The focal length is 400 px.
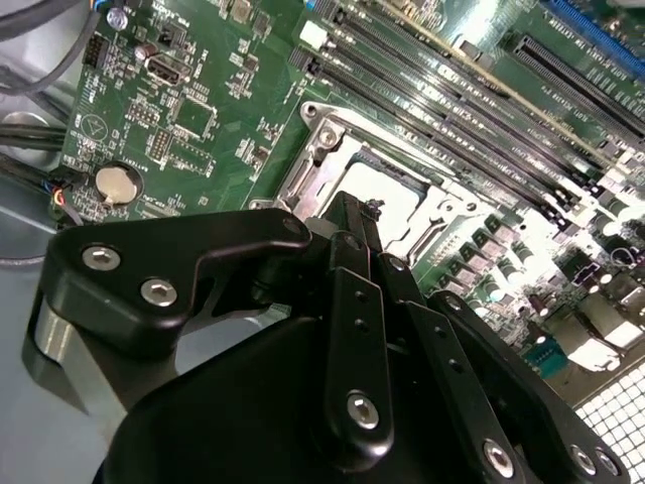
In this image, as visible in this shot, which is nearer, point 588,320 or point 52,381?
point 52,381

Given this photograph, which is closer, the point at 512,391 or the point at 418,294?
the point at 512,391

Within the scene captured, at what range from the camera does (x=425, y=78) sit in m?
0.170

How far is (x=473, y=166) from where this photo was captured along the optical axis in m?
0.191

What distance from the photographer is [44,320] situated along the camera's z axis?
0.233ft

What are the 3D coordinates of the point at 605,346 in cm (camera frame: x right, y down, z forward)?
(15.3, 5.7, 21.2)

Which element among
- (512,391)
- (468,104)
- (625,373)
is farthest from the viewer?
(625,373)

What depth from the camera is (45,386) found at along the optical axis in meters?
0.078

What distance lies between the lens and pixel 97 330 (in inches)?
2.66

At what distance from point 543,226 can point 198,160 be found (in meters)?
0.181

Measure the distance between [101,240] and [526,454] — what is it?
97mm

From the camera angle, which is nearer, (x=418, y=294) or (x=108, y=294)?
(x=108, y=294)

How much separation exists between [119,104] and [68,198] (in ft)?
0.199

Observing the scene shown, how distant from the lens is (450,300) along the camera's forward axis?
12.0 centimetres

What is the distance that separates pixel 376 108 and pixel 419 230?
65mm

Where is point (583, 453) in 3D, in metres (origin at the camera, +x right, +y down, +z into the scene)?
(0.052, 0.043, 0.079)

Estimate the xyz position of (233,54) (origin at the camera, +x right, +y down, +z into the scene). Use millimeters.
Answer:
(-38, -79, 170)

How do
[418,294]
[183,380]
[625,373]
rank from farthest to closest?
[625,373] > [418,294] > [183,380]

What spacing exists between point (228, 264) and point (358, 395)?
0.043 meters

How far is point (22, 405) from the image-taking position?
144 millimetres

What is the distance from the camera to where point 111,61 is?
17.2 cm

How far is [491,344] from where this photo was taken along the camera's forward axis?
10.5 cm

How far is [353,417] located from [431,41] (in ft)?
0.510
